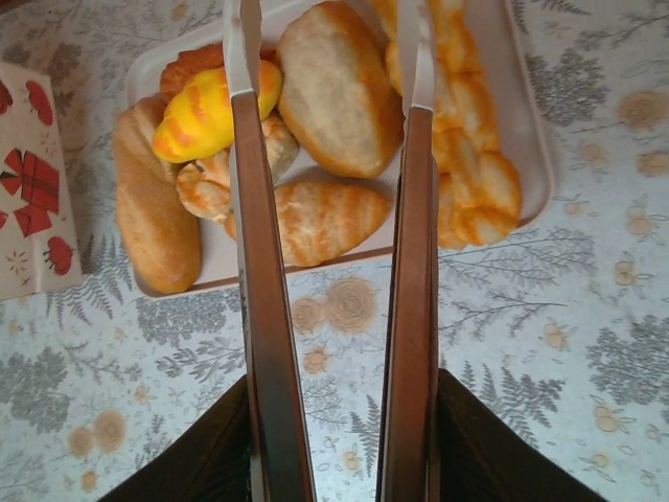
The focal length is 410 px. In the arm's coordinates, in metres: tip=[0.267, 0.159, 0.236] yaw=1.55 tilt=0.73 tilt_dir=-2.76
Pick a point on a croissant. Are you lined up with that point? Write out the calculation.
Croissant: at (326, 219)
Going straight down, the gripper lands at: (344, 391)
Gap right in the picture ≈ -0.075 m
Gap up in the picture ≈ 0.098 m
Picture right, in the arm's axes = (cos(yaw), sin(yaw)) = (cos(1.55), sin(1.55)) = (0.021, 1.000)
Picture up, in the arm's axes = (-sin(yaw), cos(yaw)) = (-1.000, 0.021)
Move = gap right × picture right + gap up × picture up = -0.075 × (0.021, 1.000) + 0.098 × (-1.000, 0.021) = (-0.100, -0.073) m
Target = tip + move = (0.267, 0.159) + (-0.100, -0.073) = (0.167, 0.086) m
Distance to move = √((-0.100)² + (-0.073)²) = 0.124 m
Lined up (within 0.02 m)? 0.124 ≥ 0.02, so no
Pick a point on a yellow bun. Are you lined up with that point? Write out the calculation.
Yellow bun: at (195, 130)
Going straight down, the gripper lands at: (344, 391)
Gap right in the picture ≈ -0.166 m
Gap up in the picture ≈ 0.168 m
Picture right, in the arm's axes = (cos(yaw), sin(yaw)) = (cos(1.55), sin(1.55)) = (0.021, 1.000)
Picture up, in the arm's axes = (-sin(yaw), cos(yaw)) = (-1.000, 0.021)
Move = gap right × picture right + gap up × picture up = -0.166 × (0.021, 1.000) + 0.168 × (-1.000, 0.021) = (-0.171, -0.162) m
Target = tip + move = (0.267, 0.159) + (-0.171, -0.162) = (0.096, -0.003) m
Distance to move = √((-0.171)² + (-0.162)²) = 0.236 m
Lined up (within 0.02 m)? 0.236 ≥ 0.02, so no
